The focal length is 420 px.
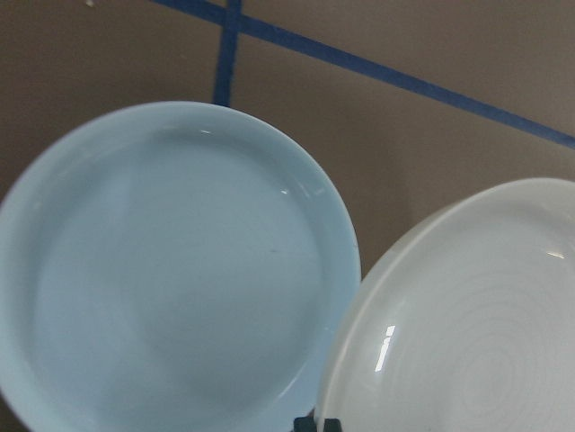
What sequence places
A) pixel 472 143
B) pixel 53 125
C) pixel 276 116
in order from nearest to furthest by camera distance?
pixel 53 125 < pixel 276 116 < pixel 472 143

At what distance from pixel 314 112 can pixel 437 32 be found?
0.360 feet

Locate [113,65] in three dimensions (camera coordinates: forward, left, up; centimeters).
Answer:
(20.2, 8.3, 7.6)

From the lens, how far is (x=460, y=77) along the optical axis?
0.293 metres

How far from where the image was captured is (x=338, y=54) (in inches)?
9.89

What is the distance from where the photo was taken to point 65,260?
19.5 centimetres

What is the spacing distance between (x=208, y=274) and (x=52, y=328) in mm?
75

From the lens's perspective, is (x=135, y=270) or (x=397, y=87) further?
(x=397, y=87)

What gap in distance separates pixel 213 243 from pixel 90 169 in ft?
0.224

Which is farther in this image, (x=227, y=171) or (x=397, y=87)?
(x=397, y=87)

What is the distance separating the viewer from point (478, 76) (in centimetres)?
30.0

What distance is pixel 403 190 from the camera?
0.279 metres

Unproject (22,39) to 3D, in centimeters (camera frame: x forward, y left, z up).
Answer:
(18.6, 11.7, 8.1)

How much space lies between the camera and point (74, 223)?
19.5 centimetres

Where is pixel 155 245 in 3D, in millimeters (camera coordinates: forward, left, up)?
(210, 65, -11)

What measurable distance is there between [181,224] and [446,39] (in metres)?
0.215

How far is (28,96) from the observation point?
7.42 inches

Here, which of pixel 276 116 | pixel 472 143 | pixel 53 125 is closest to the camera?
pixel 53 125

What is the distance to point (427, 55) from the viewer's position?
0.279 metres

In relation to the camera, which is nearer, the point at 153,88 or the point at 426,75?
the point at 153,88

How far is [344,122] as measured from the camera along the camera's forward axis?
25.7 centimetres

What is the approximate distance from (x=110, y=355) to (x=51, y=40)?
0.487 feet

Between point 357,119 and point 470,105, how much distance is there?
0.312 feet
